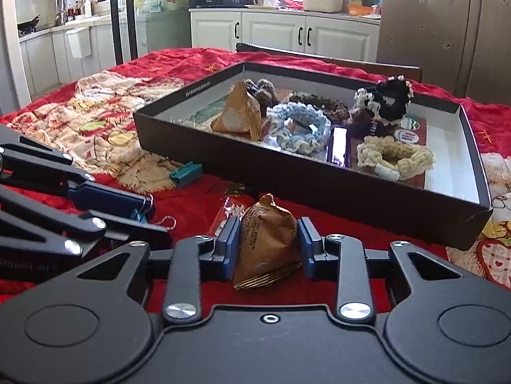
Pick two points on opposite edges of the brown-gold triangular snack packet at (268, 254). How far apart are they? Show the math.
Actual size ≈ 3.9 cm
Edge pixels: (264, 286), (276, 205)
Apparent size = √((276 - 264)² + (286 - 205)²) = 82 px
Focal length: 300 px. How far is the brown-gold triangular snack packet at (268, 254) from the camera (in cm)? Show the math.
Depth = focal length · actual size / apparent size = 300 · 3.9 / 82 = 14.3 cm
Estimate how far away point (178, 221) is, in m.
0.205
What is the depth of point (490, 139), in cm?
31.7
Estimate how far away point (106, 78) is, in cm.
50.3
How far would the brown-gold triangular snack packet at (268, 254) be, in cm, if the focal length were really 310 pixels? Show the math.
Depth = focal length · actual size / apparent size = 310 · 3.9 / 82 = 14.7 cm
